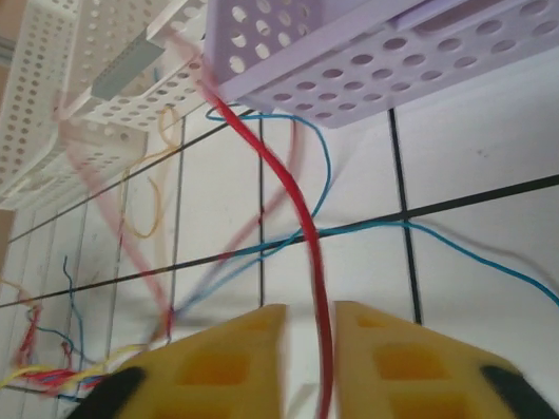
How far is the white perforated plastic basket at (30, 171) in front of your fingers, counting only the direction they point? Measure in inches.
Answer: 10.7 inches
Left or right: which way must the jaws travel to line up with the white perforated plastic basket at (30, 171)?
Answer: left
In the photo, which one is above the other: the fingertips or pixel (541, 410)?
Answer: the fingertips
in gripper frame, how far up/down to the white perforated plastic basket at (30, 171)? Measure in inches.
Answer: 3.9 inches down
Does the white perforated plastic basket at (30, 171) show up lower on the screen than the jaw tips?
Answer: no
